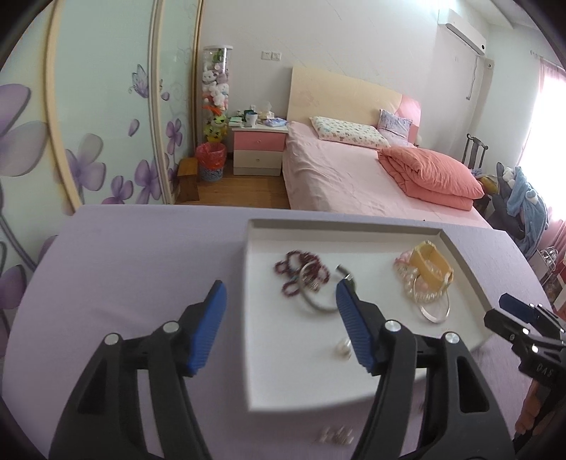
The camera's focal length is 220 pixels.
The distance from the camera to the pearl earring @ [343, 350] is 17.6 cm.
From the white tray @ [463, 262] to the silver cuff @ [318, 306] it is 25.5 cm.
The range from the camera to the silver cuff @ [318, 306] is 20.6 cm.
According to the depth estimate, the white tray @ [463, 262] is 25.0 cm from the camera.
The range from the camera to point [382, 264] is 27.0 cm.
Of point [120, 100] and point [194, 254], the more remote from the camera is point [120, 100].
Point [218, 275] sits 23.3 cm from the camera.
